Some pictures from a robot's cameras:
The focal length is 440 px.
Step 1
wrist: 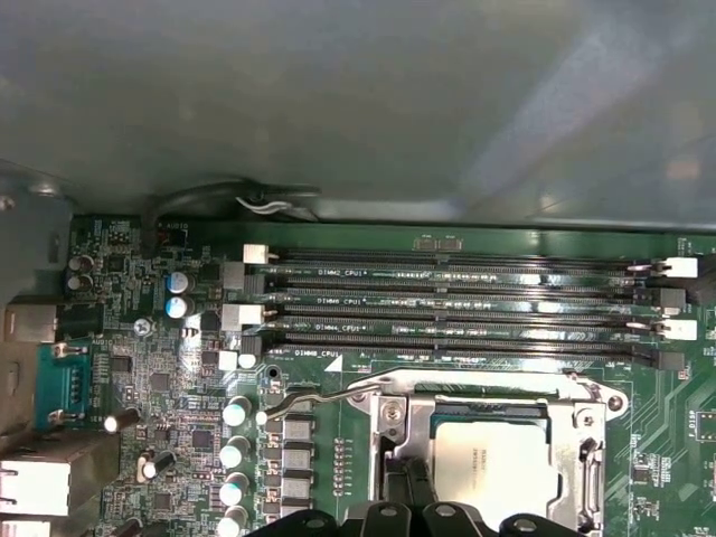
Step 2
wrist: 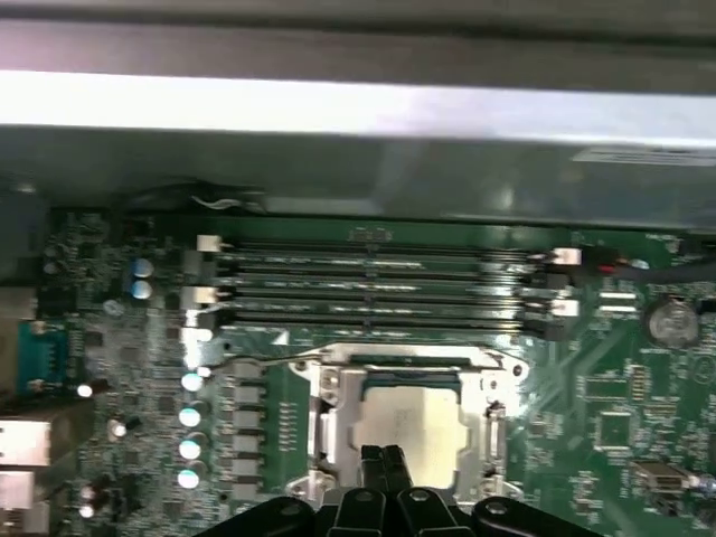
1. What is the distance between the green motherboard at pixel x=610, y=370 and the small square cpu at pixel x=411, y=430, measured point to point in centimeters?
9.2 cm
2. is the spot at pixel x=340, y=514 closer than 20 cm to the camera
yes
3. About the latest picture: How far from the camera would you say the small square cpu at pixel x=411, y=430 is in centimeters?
18.3 cm
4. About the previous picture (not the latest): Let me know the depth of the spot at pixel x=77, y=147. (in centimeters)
9.2 cm
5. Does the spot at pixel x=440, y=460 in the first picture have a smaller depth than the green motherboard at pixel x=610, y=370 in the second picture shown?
yes
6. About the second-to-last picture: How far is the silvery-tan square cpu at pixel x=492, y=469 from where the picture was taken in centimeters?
15.3 cm
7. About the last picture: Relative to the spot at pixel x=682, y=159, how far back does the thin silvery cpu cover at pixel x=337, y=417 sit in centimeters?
9.5 cm
